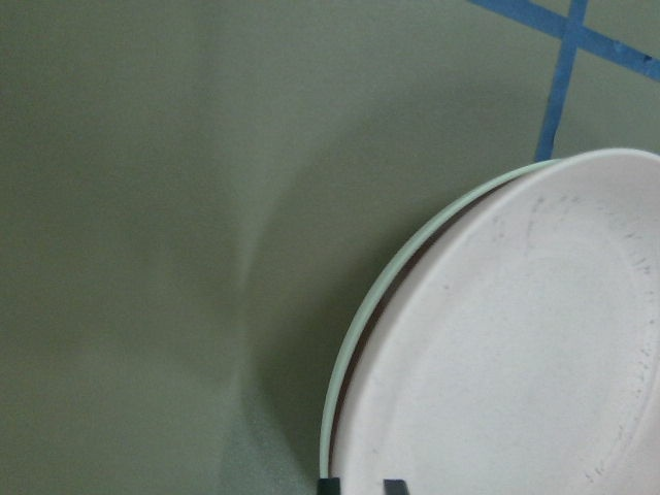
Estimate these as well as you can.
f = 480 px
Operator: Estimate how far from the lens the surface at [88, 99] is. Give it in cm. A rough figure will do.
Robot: 15 cm.
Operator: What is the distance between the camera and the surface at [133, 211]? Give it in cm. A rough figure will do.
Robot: 16 cm.
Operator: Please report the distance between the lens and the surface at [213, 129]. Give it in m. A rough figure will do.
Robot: 0.17 m.
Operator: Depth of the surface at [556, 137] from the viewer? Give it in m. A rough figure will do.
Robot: 0.22 m.
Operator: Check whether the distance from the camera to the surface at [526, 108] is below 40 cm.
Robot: Yep.
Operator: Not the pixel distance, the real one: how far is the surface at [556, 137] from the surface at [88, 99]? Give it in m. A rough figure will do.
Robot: 0.20 m.
